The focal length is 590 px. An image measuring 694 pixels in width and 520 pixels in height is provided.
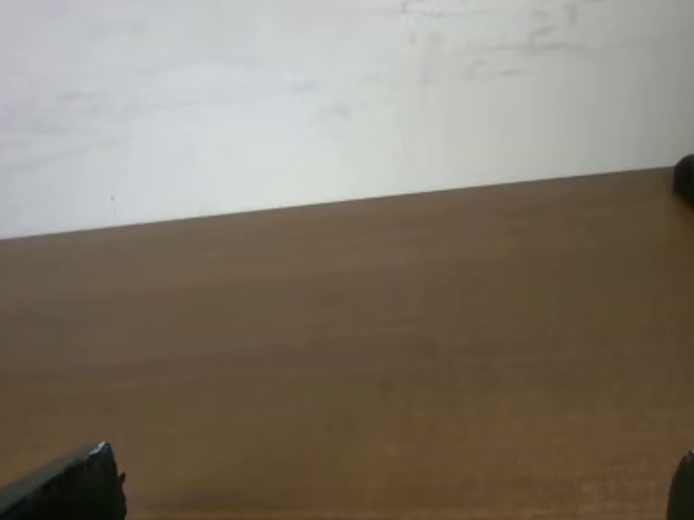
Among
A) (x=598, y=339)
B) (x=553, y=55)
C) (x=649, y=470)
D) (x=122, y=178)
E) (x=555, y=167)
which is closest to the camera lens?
(x=649, y=470)

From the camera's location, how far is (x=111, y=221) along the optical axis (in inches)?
26.60

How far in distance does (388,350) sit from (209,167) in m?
0.330

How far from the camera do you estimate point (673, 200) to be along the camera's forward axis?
505 millimetres

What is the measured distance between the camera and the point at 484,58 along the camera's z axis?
54.4 cm

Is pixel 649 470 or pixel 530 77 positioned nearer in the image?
pixel 649 470

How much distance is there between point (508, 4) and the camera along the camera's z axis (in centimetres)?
51.9

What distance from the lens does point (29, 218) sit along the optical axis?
68.4 centimetres

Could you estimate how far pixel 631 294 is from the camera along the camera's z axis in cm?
39.9

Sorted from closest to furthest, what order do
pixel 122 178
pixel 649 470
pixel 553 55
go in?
pixel 649 470
pixel 553 55
pixel 122 178

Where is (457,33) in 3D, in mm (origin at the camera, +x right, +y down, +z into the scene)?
(103, -210, 536)

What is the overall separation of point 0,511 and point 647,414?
31.5 centimetres

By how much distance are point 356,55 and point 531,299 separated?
0.292 metres

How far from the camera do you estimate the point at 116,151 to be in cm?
63.2

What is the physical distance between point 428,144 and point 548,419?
0.344 meters

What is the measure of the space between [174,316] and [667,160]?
494 millimetres

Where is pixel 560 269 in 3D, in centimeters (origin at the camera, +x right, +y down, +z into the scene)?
(16.6, 0.7, 44.4)

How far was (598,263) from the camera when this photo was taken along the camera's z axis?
44.0cm

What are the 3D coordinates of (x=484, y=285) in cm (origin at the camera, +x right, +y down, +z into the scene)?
(10.6, 1.9, 44.3)

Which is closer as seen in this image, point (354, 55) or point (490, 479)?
point (490, 479)

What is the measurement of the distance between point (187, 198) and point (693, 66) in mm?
525

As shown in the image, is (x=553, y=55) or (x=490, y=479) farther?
(x=553, y=55)

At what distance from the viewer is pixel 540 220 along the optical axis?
0.517 m
